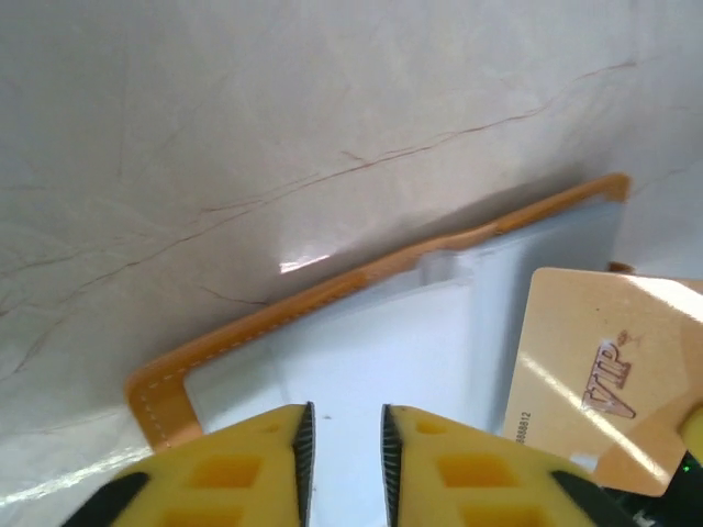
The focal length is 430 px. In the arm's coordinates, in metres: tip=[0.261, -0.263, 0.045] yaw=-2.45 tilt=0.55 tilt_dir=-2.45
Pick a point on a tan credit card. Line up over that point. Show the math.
Tan credit card: at (606, 387)
Where the gripper would land: (307, 377)
Gap right in the image ≈ 0.083 m
Gap up in the image ≈ -0.018 m
Image right, in the arm's axes = (cos(yaw), sin(yaw)) = (cos(-2.45), sin(-2.45)) = (-0.770, -0.638)
Image up, in the arm's axes = (-sin(yaw), cos(yaw)) = (0.638, -0.770)
Move = gap right × image right + gap up × image up = 0.083 × (-0.770, -0.638) + (-0.018) × (0.638, -0.770) = (-0.075, -0.039) m
Target = tip + move = (0.261, -0.263) + (-0.075, -0.039) = (0.186, -0.302) m
Length of the move = √((-0.075)² + (-0.039)²) = 0.085 m
Lined up before moving (within 0.02 m)? 0.085 ≥ 0.02, so no
